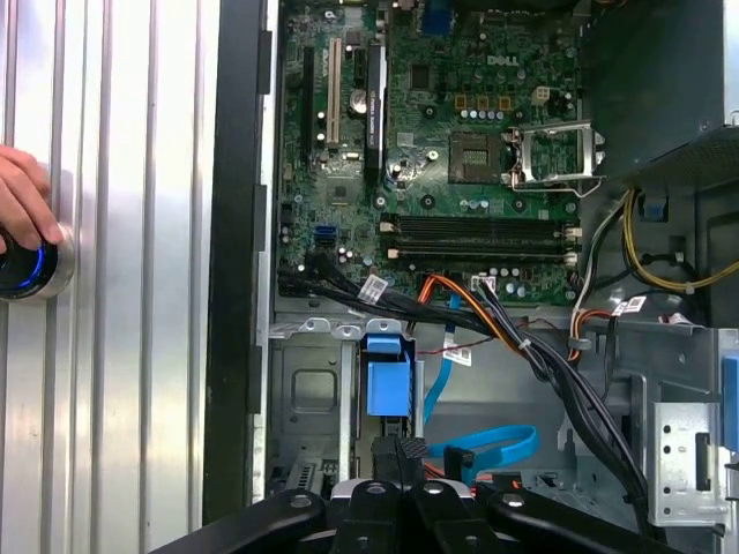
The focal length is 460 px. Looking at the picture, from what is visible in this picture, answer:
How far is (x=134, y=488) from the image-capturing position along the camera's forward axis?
0.376 metres

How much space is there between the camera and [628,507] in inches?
12.07

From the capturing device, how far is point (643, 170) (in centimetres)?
31.4

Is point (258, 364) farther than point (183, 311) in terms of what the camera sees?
No

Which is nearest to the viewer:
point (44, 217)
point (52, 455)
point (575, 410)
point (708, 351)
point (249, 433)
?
point (249, 433)

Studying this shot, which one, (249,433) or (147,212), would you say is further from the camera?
(147,212)

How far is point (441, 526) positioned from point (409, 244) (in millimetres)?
280

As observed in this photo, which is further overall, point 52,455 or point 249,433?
point 52,455

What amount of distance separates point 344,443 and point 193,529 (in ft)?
0.766

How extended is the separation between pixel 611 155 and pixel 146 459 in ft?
1.452

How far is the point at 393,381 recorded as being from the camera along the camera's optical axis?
22.7cm

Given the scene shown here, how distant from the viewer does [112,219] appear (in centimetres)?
38.5

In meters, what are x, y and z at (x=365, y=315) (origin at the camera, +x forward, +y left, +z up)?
(0.315, 0.001, -0.023)

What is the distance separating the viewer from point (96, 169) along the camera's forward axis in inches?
15.19

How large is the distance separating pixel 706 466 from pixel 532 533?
0.607ft

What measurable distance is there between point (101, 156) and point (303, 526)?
391 mm

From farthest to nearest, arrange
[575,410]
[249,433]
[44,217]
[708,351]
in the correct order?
1. [44,217]
2. [575,410]
3. [708,351]
4. [249,433]

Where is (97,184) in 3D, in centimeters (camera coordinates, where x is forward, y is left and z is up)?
(38.6, 22.9, 8.4)

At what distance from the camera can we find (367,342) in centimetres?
22.9

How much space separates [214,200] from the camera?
211mm

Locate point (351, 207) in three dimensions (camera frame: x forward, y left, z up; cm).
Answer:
(37.1, 1.2, 6.1)

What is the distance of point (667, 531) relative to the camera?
0.255 metres

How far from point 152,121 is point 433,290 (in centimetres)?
27.8
